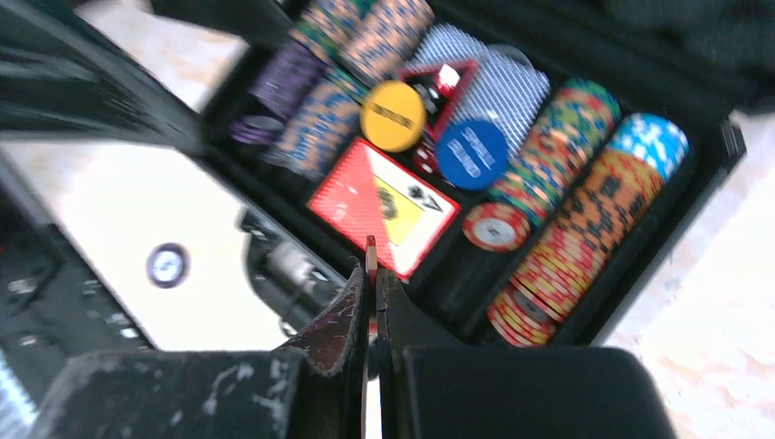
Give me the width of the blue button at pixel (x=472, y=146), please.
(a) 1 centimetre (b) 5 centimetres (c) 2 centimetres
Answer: b
